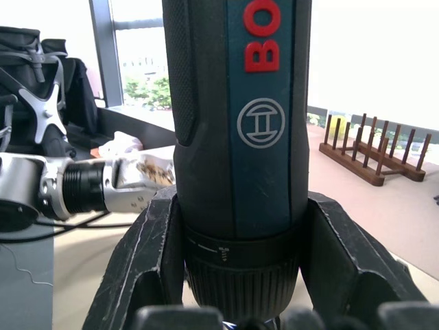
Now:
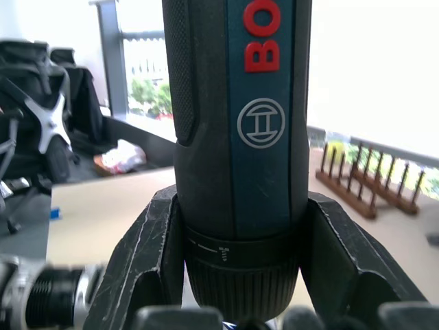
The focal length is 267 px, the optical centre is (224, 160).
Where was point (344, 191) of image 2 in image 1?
[349, 159]
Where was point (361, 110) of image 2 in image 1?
[361, 86]
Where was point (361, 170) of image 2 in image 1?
[365, 141]
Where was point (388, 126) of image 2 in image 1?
[389, 101]
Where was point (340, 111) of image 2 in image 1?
[340, 89]
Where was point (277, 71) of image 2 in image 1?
on the gripper
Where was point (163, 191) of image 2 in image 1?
on the gripper
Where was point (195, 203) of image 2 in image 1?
on the gripper
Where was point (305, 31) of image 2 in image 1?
on the gripper
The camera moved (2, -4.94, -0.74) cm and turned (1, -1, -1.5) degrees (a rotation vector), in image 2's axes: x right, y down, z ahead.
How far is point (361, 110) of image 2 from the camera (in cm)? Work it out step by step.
Same point in image 1: (361, 86)
Lens distortion: small
Corrected for the turn = (361, 86) rotated by (-1, 1, 1.5) degrees = (368, 94)
Disparity in y = 94 − 110 = -16 px
Pixels from centre = 94 − 160 = -66 px
Depth = (focal length × move down − pixels from centre × move ahead) / disparity = (267 × (-4.94) − (-66) × (-0.74)) / (-16) = (-1318.98 − 48.84) / (-16) = -1367.82 / (-16) = 85.5 cm
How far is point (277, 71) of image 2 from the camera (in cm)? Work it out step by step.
Same point in image 1: it moves with the camera, so can't triangulate
Estimated depth ≈ 6.1 cm
